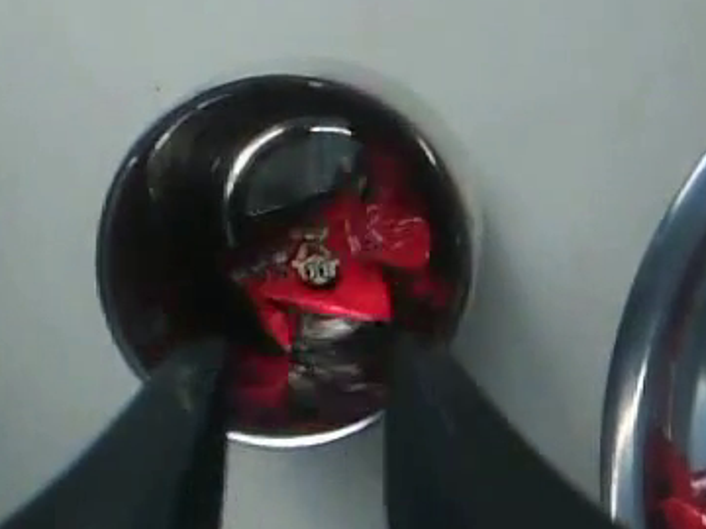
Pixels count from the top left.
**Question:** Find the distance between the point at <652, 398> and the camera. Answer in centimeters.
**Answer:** 21.0

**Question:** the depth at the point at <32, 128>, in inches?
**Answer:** 9.7

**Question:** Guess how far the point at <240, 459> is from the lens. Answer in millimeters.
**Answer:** 256

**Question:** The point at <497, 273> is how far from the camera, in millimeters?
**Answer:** 242

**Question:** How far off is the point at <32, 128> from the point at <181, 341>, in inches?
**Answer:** 3.5

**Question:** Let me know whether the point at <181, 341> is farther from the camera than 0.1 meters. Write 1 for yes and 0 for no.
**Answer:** 1

